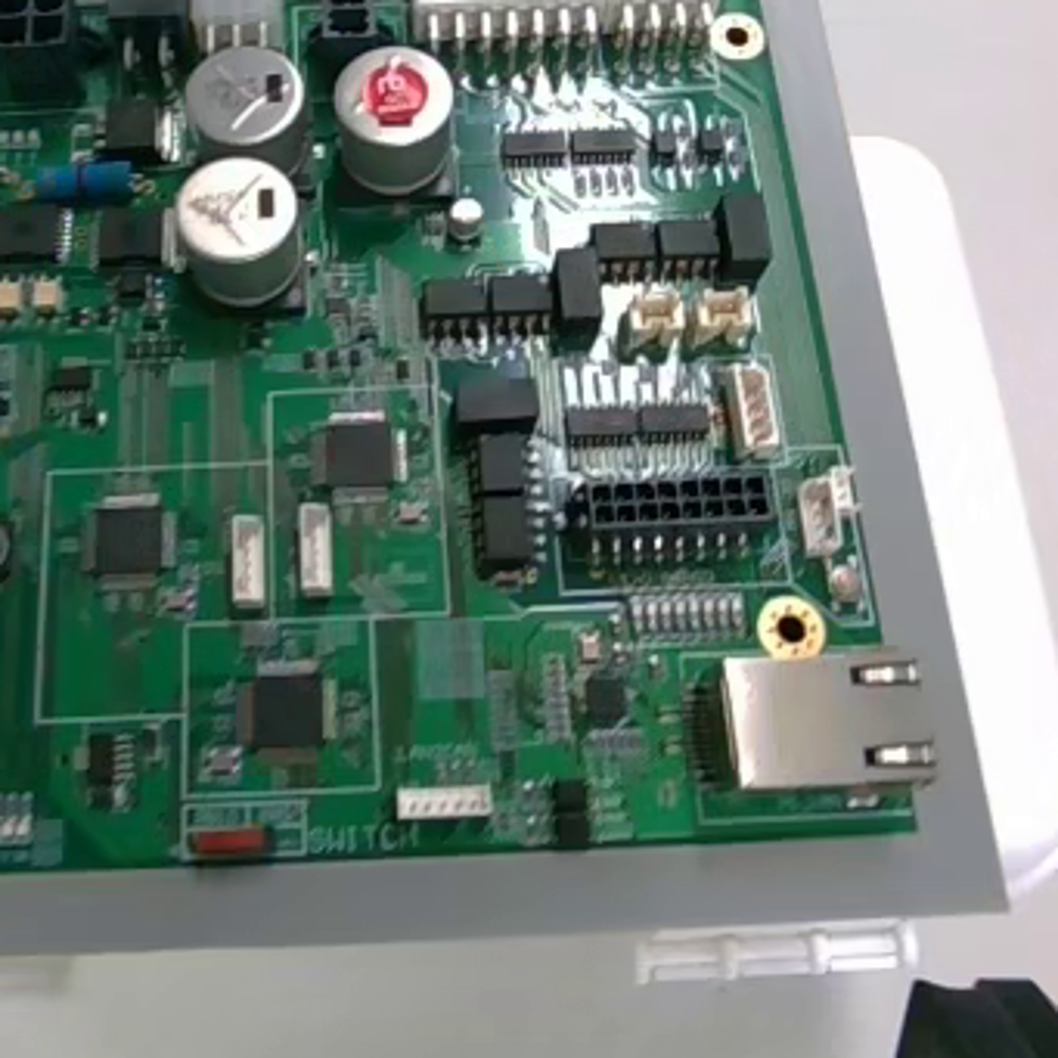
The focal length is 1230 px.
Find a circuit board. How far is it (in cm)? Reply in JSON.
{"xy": [532, 473], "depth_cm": 17.5}
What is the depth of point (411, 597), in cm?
17.1
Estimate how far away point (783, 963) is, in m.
0.210
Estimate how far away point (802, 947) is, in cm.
21.0
